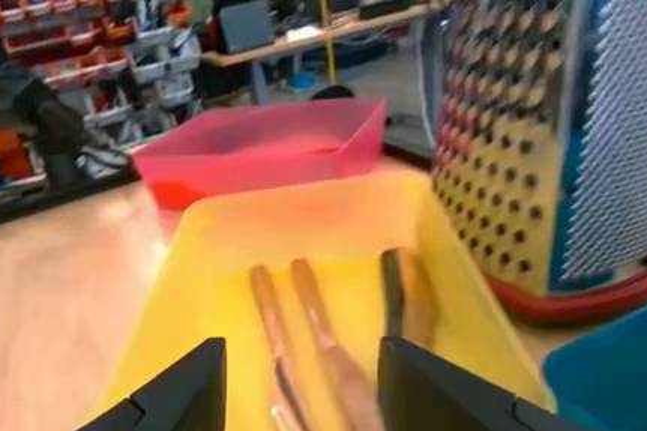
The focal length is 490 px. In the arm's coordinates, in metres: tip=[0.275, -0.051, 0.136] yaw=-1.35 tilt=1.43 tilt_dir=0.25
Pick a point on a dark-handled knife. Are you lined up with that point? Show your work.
Dark-handled knife: at (395, 301)
Spot straight below the gripper: below the image
Error right in the image: about 0.064 m
Error up in the image: about 0.209 m
Image right, in the arm's axes = (cos(yaw), sin(yaw)) = (cos(-1.35), sin(-1.35)) = (0.219, -0.976)
Image up, in the arm's axes = (-sin(yaw), cos(yaw)) = (0.976, 0.219)
Move = error right * image right + error up * image up = 0.064 * (0.219, -0.976) + 0.209 * (0.976, 0.219) = (0.218, -0.017) m
Target = tip + move = (0.275, -0.051) + (0.218, -0.017) = (0.493, -0.068) m
Length of the move = sqrt(0.218^2 + (-0.017)^2) = 0.219 m
Lined up (within 0.02 m)? 0.219 >= 0.02, so no
